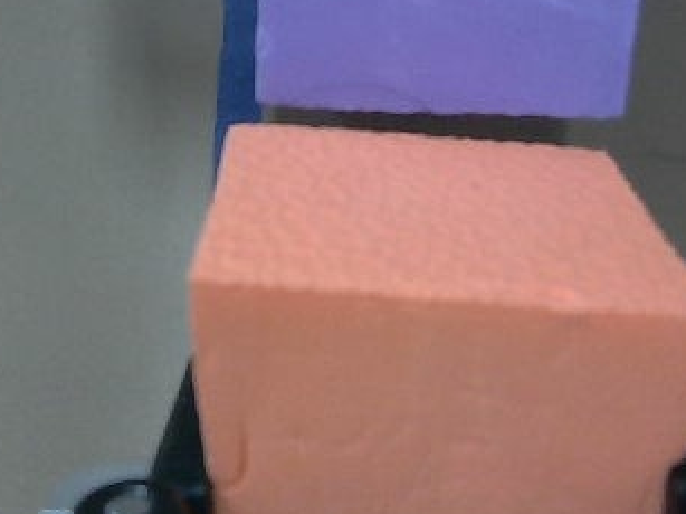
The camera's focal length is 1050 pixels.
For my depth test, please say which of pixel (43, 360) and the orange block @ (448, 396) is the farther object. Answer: My answer is pixel (43, 360).
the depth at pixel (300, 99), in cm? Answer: The camera is 15.9 centimeters from pixel (300, 99).
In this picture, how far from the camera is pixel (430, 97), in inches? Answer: It's 6.3 inches away.
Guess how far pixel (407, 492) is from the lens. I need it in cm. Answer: 12.4 centimeters or so.
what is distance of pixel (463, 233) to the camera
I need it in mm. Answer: Around 128 millimeters.
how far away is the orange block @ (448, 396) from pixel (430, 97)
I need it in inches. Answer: About 2.2 inches, straight-line.
